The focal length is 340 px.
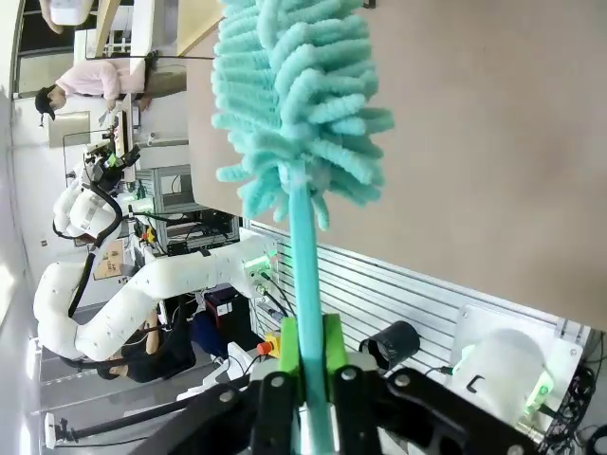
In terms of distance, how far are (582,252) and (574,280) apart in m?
0.032

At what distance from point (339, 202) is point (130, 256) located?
3.068 m

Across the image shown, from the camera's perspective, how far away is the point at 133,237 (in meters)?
2.926

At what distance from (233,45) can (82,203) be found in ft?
3.252

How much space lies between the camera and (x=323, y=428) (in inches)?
4.53

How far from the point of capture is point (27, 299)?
393.9cm

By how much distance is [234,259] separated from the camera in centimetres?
100.5

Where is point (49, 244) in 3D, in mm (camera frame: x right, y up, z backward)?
(-4405, -172, -4790)

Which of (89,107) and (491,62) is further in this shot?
(89,107)

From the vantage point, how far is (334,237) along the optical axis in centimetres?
59.3

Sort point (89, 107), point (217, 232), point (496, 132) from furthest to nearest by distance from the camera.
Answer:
1. point (89, 107)
2. point (217, 232)
3. point (496, 132)

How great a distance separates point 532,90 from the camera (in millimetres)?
283

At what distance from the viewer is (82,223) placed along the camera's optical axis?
0.899 metres

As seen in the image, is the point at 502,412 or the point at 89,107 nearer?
the point at 502,412

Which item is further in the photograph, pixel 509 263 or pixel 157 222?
pixel 157 222

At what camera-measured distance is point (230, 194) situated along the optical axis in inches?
34.74

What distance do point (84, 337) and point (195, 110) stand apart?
745 mm

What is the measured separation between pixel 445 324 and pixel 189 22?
76.3 cm

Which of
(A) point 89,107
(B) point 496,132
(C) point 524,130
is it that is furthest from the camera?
(A) point 89,107

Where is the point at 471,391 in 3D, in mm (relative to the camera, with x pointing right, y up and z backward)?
(213, -199, -367)

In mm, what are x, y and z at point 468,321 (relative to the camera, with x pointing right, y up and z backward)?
(287, -153, -539)

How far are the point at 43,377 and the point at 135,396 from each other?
1432 mm

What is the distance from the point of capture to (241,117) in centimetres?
13.4
